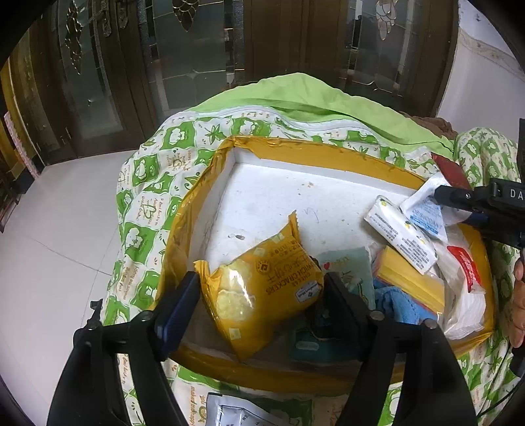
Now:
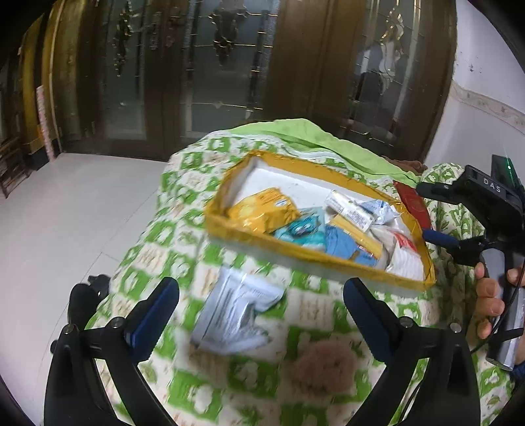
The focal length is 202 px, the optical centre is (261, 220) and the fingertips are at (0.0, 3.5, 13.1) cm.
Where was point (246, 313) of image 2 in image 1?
out of view
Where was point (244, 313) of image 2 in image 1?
out of view
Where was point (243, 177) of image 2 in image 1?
[218, 191]
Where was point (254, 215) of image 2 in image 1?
[248, 320]
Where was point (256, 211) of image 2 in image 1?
[252, 309]
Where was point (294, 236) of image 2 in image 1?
[319, 334]
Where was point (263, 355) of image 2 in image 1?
out of view
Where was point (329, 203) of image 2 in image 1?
[374, 222]
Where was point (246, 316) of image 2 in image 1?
out of view
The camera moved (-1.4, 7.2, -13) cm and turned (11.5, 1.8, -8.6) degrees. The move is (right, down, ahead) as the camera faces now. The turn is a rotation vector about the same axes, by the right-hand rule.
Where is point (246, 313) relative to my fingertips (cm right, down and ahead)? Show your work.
Match in image 1: out of view, so can't triangulate
Estimated depth ≈ 15.8 cm
Right of the camera ≈ -1.3 cm
Down from the camera ≈ 7.8 cm
Offset = (right, down, depth) − fingertips = (-1.3, 7.8, 15.8) − (0.0, 3.5, 13.1) = (-1.3, 4.3, 2.7) cm
Would the fingertips close on that exact spot? no
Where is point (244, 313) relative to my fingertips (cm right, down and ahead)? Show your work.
Match in image 1: out of view, so can't triangulate
Estimated depth ≈ 15.7 cm
Right of the camera ≈ -1.5 cm
Down from the camera ≈ 7.8 cm
Offset = (right, down, depth) − fingertips = (-1.5, 7.8, 15.7) − (0.0, 3.5, 13.1) = (-1.5, 4.3, 2.6) cm
Would the fingertips close on that exact spot? no
